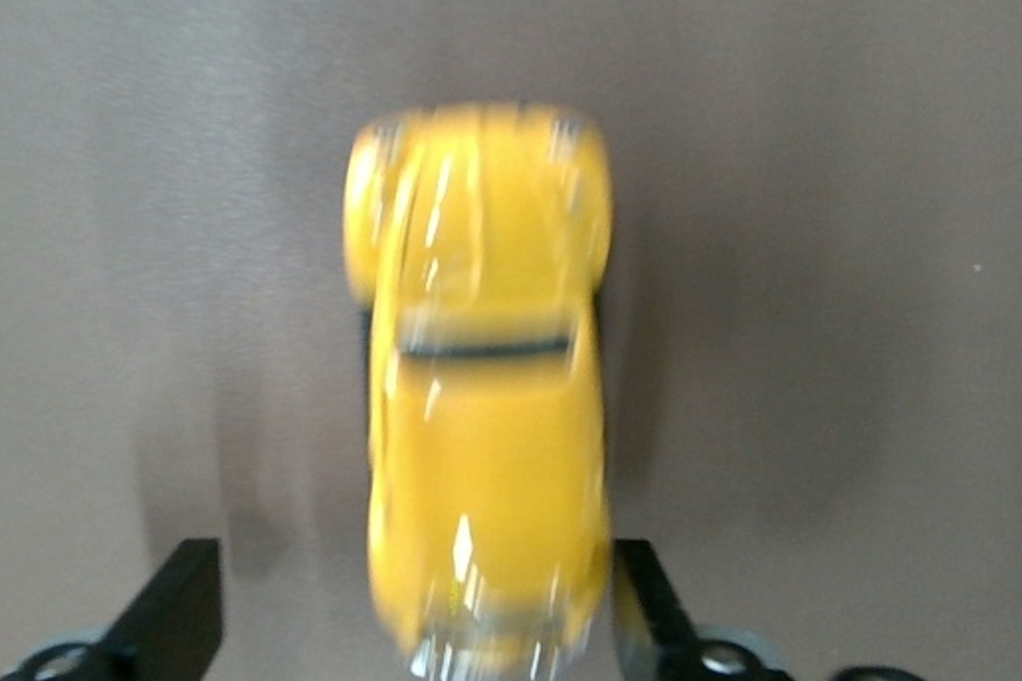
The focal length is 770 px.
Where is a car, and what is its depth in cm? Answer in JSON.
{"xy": [480, 404], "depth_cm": 11.9}
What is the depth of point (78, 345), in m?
0.151
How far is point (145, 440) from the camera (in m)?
0.154
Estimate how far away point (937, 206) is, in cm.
15.1
